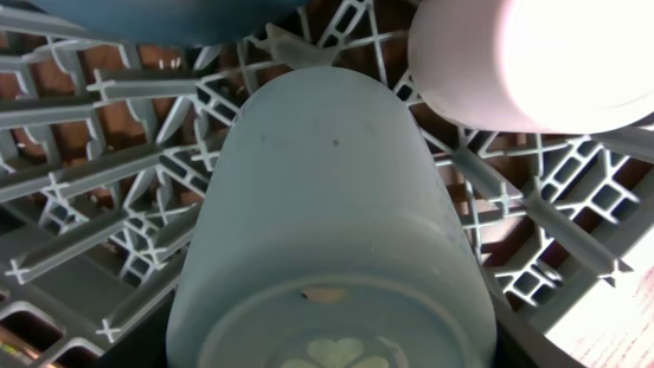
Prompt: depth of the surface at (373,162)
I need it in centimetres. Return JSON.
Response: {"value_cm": 8.0}

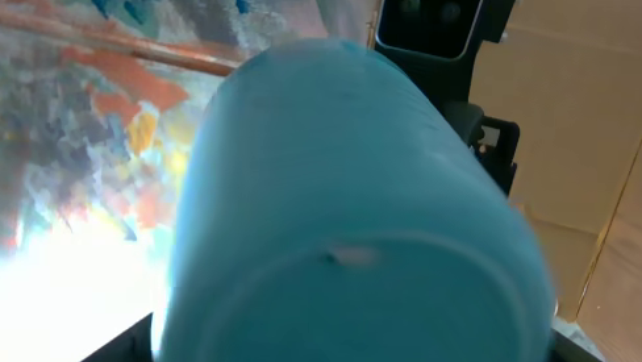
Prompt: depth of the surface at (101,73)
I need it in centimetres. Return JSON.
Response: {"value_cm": 106.1}

